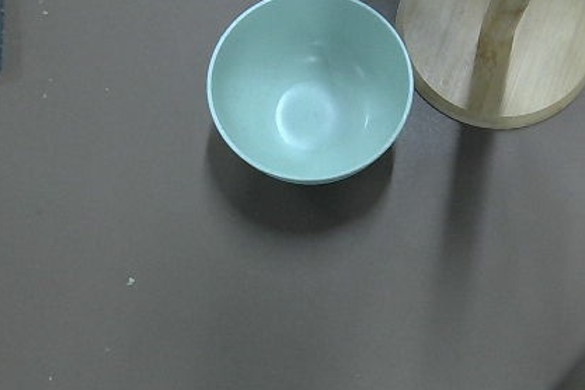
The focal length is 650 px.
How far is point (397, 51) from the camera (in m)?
0.429
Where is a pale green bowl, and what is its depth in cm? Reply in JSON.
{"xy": [310, 73], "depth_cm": 46.9}
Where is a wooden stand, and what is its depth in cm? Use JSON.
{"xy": [498, 24], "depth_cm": 45.1}
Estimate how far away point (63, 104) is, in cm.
48.1
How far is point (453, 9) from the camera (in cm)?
48.0
